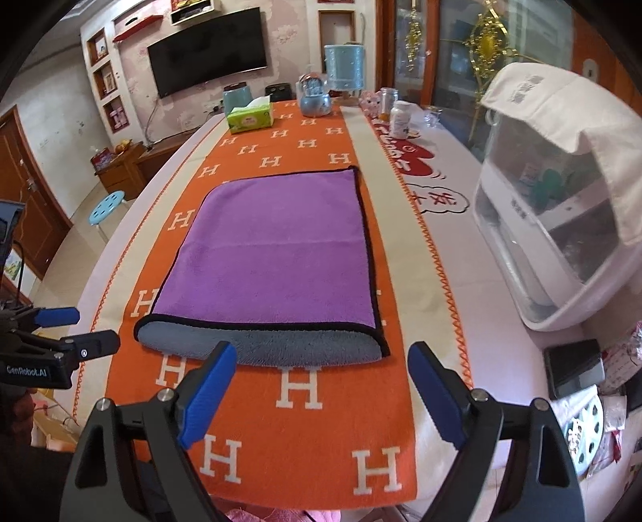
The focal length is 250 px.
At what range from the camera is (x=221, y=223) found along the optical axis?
1.175 ft

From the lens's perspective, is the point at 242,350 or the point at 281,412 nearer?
the point at 281,412

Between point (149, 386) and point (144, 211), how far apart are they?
39.3 cm

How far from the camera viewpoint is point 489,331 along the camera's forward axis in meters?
0.239

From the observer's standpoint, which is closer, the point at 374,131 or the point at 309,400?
the point at 309,400

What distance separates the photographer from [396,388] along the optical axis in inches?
8.39

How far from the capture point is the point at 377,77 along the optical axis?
1223 millimetres

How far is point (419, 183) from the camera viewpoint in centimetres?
41.5

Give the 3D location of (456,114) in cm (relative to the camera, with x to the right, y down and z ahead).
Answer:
(43.6, -52.5, 58.0)

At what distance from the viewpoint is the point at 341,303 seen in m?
0.268

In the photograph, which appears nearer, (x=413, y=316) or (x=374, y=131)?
(x=413, y=316)

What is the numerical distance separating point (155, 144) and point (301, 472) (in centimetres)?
285.2

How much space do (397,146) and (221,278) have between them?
49.7 centimetres

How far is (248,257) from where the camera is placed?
316 millimetres

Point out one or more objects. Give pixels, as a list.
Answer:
- wooden cabinet (120,167)

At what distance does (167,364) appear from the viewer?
0.762 ft

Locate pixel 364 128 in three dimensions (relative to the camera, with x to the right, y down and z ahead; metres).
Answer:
(0.117, -0.412, 0.588)

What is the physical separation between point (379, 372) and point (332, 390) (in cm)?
5.0
